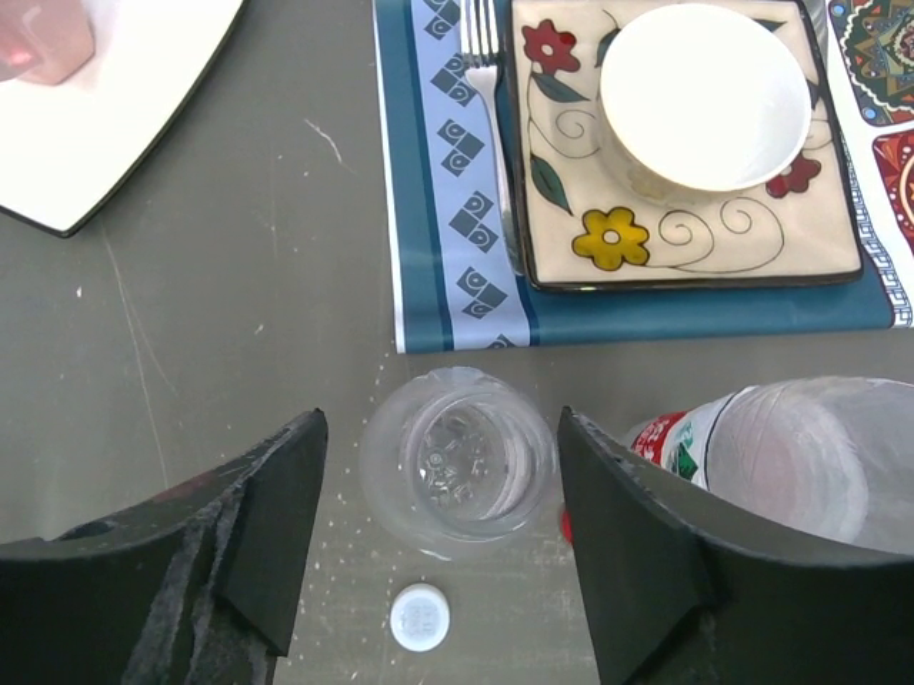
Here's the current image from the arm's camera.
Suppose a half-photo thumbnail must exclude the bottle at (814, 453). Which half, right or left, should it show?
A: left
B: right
A
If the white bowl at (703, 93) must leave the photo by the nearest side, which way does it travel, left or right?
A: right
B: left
A
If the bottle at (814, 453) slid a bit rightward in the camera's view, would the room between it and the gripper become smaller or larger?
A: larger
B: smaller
A
